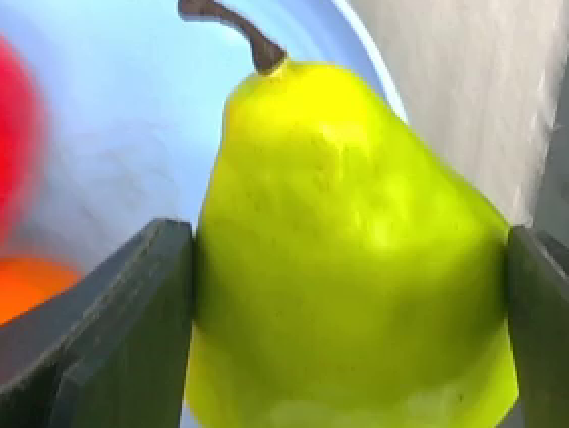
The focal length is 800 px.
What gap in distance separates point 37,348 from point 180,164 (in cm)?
18.5

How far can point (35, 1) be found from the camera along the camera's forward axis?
0.832ft

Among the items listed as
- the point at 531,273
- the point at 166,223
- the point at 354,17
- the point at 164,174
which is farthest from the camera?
the point at 164,174

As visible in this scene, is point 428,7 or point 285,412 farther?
point 428,7

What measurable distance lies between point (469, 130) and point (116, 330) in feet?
0.64

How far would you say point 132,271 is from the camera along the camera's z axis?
12.0 centimetres

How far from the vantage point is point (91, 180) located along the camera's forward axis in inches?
10.83

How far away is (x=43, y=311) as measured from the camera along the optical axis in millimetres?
104

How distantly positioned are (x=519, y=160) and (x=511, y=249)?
0.14 meters

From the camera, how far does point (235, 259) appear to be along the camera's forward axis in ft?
0.45

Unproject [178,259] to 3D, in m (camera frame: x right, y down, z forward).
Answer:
(-0.017, 0.007, 0.132)

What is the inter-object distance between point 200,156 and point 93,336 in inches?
7.00

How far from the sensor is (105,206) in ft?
0.91

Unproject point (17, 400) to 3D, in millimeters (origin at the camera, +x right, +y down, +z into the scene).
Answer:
(-24, 16, 75)

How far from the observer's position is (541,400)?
0.12m

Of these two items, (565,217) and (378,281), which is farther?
(565,217)

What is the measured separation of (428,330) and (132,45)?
0.16 meters

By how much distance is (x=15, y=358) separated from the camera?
0.09m

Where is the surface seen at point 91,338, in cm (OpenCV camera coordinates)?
(-2.2, 1.4, 9.7)

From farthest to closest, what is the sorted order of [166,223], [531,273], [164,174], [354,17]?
1. [164,174]
2. [354,17]
3. [166,223]
4. [531,273]

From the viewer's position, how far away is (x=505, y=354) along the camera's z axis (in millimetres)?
148

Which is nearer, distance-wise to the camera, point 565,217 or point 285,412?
point 285,412

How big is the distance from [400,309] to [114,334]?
51 mm
